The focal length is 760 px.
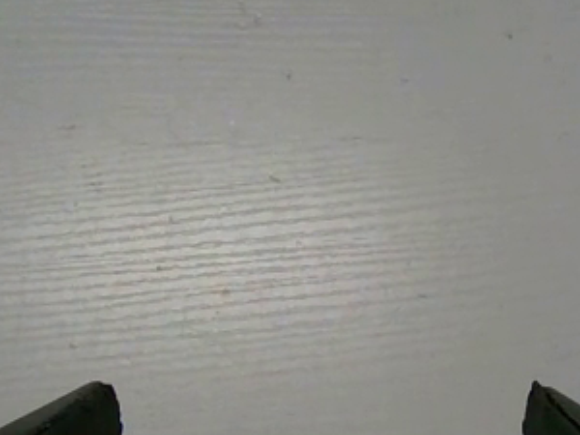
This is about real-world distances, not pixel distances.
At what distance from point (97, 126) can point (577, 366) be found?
18.5 cm

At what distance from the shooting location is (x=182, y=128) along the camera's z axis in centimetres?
27.1

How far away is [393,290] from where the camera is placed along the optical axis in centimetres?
25.8

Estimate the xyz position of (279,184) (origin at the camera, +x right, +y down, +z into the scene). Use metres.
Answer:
(-0.003, -0.011, 0.266)

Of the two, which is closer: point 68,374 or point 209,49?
point 68,374

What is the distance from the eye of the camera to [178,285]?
258mm

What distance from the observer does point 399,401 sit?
249 mm

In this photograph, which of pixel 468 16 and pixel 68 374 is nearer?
pixel 68 374

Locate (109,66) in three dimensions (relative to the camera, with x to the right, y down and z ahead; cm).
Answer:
(-6.2, -5.1, 27.6)

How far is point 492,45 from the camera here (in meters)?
0.28

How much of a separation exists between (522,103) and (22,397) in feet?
0.66

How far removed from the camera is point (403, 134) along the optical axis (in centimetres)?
27.1

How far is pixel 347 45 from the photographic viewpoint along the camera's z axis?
279 mm

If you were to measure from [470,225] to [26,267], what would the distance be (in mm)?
151

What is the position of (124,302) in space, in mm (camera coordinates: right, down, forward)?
(-55, 29, 256)

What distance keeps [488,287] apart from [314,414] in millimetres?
75

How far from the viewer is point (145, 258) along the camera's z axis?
0.852ft

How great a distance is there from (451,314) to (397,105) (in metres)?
0.08

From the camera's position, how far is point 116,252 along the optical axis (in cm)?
26.0

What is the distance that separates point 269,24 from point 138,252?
3.67 inches
